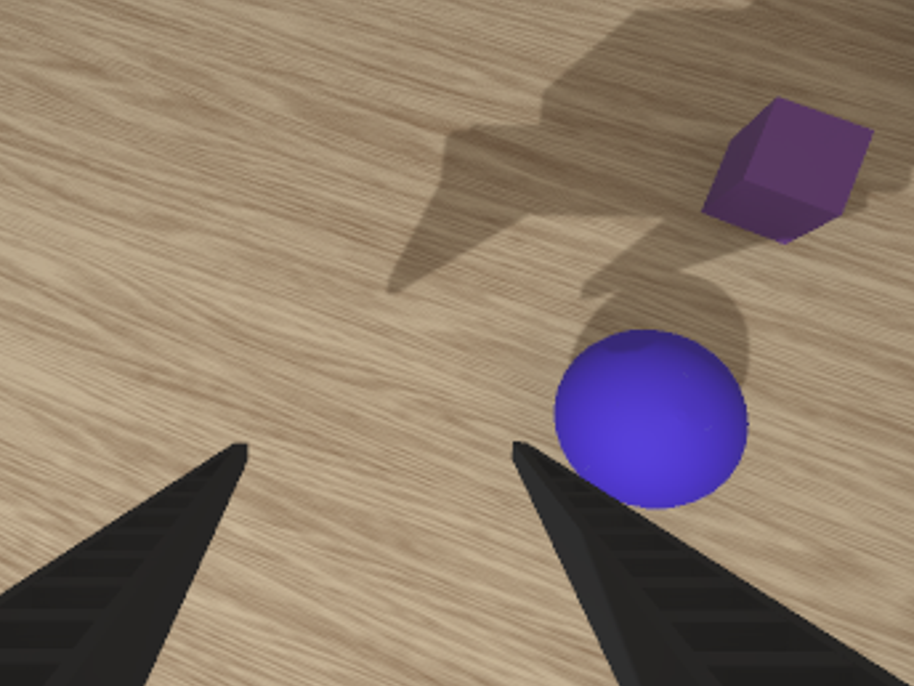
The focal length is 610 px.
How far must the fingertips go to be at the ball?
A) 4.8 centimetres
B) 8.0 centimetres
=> B) 8.0 centimetres
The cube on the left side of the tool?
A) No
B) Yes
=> A) No
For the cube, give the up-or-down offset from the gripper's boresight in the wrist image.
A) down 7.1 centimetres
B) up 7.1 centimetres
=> B) up 7.1 centimetres
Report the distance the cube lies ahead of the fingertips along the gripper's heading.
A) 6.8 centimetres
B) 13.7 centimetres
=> A) 6.8 centimetres
